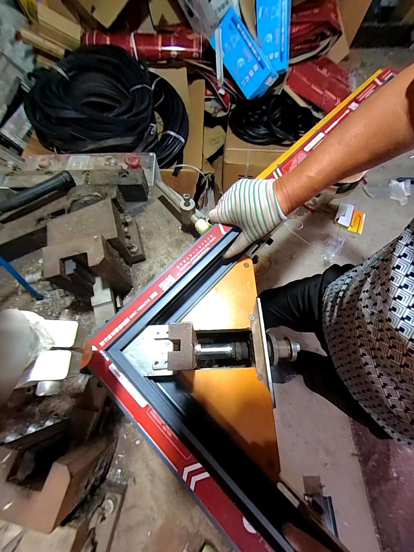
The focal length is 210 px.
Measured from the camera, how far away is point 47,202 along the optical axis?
40.6cm

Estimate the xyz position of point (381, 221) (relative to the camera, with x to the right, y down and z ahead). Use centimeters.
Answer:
(125.2, -38.9, 152.0)

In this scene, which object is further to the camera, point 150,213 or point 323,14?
point 323,14

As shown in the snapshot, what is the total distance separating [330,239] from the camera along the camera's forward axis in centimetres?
144.8

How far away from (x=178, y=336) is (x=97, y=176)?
383mm

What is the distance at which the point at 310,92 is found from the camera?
59.85 inches

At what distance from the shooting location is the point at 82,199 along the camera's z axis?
37.3cm

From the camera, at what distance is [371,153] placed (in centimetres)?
28.9

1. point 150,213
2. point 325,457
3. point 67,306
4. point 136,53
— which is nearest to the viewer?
point 67,306

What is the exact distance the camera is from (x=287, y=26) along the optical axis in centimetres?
126.6

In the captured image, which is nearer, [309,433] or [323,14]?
[309,433]

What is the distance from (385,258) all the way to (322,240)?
4.298 ft

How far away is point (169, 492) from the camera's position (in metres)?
0.295

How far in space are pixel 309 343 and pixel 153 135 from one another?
140.2cm

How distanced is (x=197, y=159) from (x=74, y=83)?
68.8 cm

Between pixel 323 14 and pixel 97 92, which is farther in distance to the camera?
pixel 323 14

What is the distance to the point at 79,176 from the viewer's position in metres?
0.425

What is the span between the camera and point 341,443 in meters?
1.019

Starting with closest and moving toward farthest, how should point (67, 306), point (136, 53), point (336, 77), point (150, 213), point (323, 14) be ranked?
point (67, 306) → point (150, 213) → point (136, 53) → point (323, 14) → point (336, 77)

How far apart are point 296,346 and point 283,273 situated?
38.79 inches

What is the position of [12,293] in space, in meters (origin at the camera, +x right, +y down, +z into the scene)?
(-0.362, 0.032, 0.395)

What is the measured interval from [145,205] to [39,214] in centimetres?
19.9

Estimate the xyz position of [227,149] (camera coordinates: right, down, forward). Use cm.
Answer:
(11.4, -71.6, 120.1)
